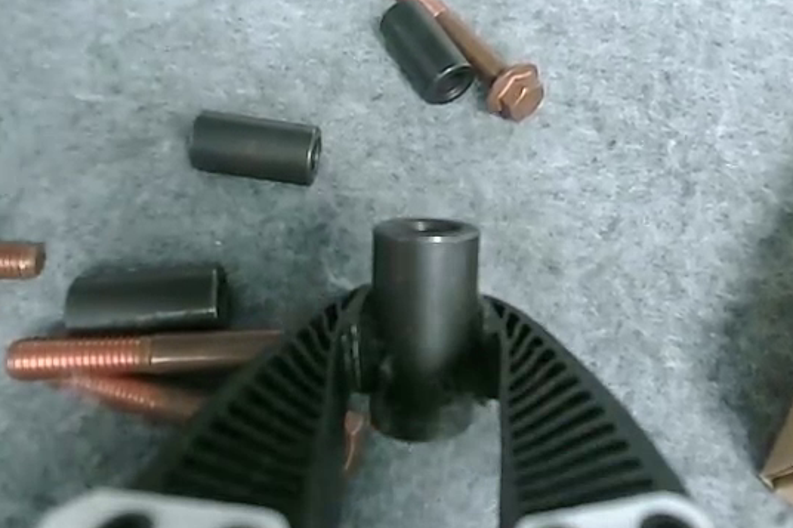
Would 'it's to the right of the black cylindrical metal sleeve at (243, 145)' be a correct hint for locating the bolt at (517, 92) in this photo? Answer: yes
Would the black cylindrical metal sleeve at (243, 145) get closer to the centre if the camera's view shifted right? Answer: no
